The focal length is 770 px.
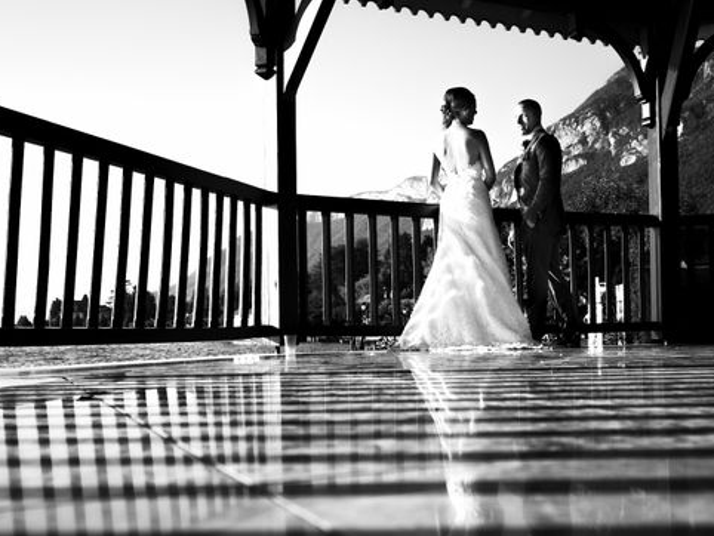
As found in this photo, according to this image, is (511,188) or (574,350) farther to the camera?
(511,188)

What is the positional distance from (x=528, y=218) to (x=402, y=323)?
1.26 metres

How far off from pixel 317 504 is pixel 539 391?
4.28 feet

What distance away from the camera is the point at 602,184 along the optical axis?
54.2 m

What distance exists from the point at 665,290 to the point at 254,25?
440 cm

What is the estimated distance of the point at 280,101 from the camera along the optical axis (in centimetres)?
561

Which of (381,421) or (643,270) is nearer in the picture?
(381,421)

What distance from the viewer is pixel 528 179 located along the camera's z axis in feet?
19.3

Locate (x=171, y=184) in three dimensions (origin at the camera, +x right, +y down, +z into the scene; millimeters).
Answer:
(-1080, -486, 4448)

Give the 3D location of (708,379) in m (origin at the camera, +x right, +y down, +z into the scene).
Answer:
(1.01, 0.32, 2.23)

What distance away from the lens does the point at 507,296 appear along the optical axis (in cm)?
532

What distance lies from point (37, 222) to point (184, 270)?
3.67 ft

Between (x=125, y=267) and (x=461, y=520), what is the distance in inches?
145

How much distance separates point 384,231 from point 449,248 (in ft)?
214

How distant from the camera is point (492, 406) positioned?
1557 millimetres

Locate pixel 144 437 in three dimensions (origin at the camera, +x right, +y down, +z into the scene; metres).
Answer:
(-0.33, 0.26, 1.17)

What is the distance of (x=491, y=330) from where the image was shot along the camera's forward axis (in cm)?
521

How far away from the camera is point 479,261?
5.39m

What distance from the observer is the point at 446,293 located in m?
5.34

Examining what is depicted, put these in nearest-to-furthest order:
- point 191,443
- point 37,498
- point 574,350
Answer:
point 37,498, point 191,443, point 574,350

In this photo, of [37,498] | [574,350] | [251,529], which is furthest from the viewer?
[574,350]

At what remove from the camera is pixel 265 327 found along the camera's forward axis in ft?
17.7

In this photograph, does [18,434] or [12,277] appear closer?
[18,434]
